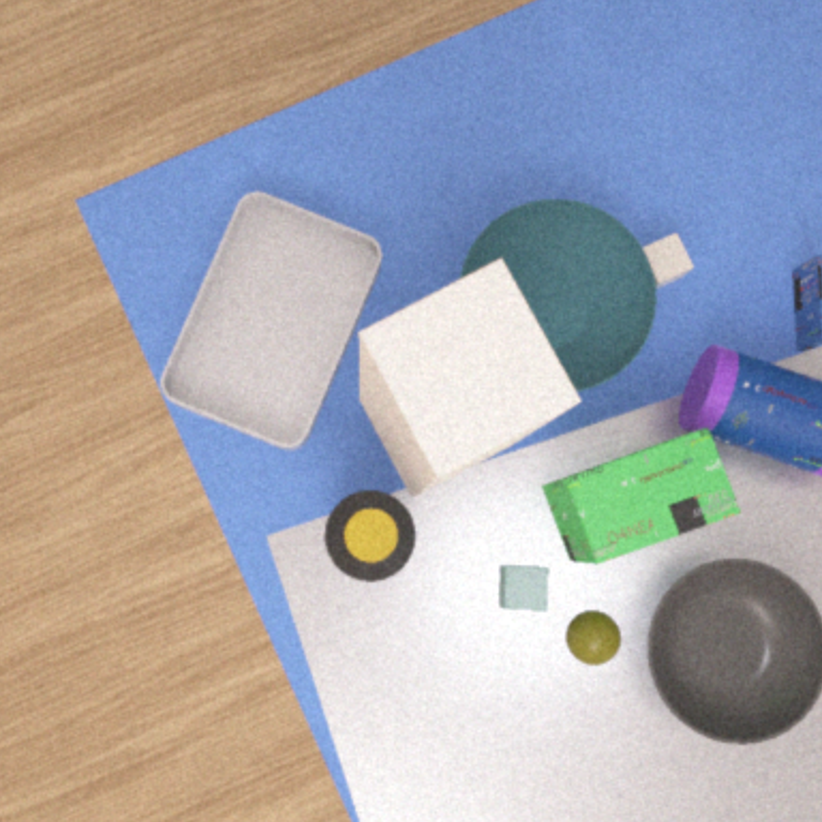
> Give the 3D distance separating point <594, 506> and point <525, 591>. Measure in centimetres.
9.0
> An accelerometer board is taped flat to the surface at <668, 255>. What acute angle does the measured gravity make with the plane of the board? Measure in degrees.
90
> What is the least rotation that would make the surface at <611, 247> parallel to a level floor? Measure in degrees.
48
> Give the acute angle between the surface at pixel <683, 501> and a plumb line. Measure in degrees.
90
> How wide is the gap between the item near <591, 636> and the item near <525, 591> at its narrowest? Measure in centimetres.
1.9
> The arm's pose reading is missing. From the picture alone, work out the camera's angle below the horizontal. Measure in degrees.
82
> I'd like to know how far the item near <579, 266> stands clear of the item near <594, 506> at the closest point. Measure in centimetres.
5.4
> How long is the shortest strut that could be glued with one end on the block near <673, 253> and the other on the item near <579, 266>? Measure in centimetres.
1.0
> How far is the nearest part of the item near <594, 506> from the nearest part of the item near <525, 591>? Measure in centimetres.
2.0
